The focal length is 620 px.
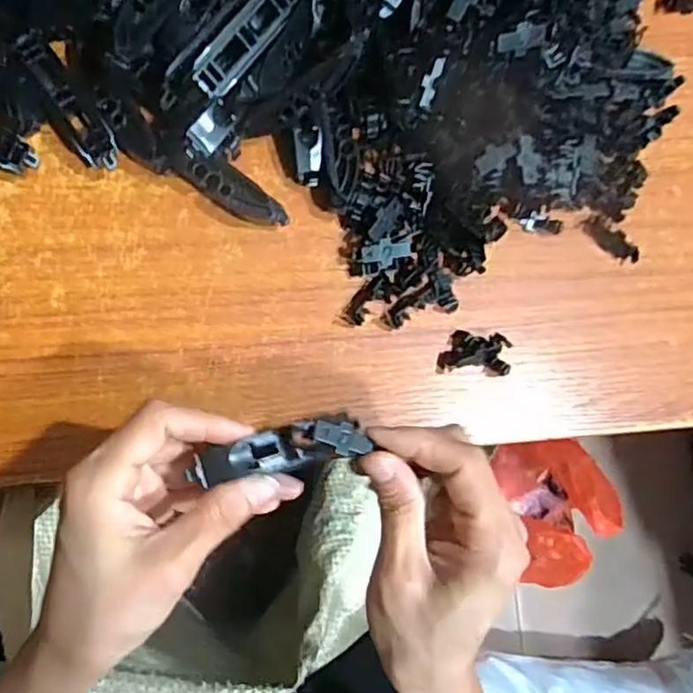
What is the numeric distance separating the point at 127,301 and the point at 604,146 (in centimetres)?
28.8

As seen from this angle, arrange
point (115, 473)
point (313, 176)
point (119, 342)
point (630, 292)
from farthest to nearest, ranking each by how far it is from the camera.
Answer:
point (630, 292) → point (313, 176) → point (119, 342) → point (115, 473)

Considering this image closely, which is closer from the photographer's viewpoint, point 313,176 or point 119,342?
point 119,342

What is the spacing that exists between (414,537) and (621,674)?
0.795 m

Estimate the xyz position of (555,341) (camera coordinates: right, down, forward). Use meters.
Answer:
(0.117, -0.002, 0.379)

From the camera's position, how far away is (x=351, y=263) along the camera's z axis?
0.352 meters

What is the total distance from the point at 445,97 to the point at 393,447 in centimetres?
19.2

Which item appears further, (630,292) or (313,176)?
(630,292)

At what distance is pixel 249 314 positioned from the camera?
1.098 ft

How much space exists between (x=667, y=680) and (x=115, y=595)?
3.014ft

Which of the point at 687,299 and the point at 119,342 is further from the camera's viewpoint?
the point at 687,299

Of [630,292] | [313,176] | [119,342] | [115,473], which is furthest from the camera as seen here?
[630,292]

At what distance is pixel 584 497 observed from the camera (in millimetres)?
790

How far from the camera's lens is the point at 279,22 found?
0.319m

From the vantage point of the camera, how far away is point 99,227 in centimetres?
32.2

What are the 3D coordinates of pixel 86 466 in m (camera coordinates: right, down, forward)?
(-0.099, 0.046, 0.223)

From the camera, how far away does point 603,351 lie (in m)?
0.385

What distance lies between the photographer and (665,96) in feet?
1.371

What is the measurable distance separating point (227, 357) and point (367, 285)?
86 mm

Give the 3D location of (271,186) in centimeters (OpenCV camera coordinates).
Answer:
(-4.3, -8.8, 35.0)

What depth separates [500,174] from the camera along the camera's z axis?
0.352 m

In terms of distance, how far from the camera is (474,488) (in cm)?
24.5

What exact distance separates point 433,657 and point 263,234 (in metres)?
0.224
